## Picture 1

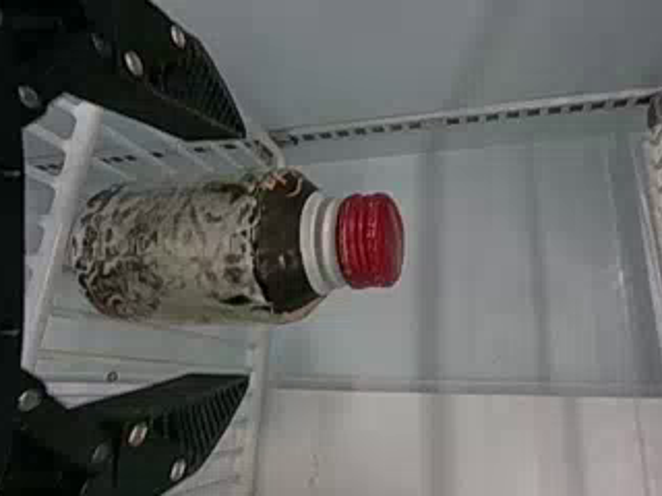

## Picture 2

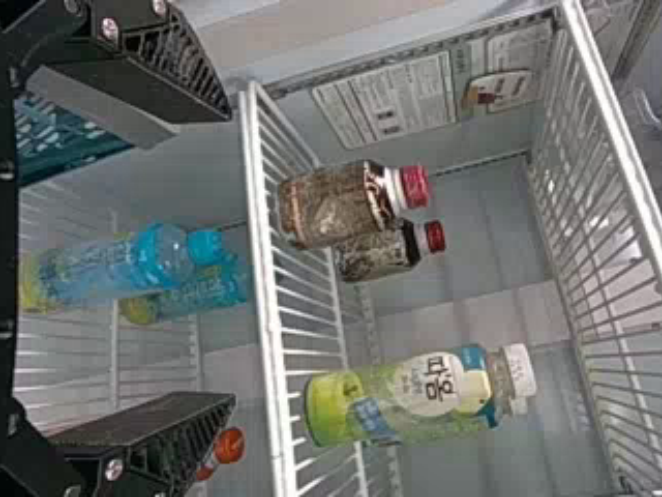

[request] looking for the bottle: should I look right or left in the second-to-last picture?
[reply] left
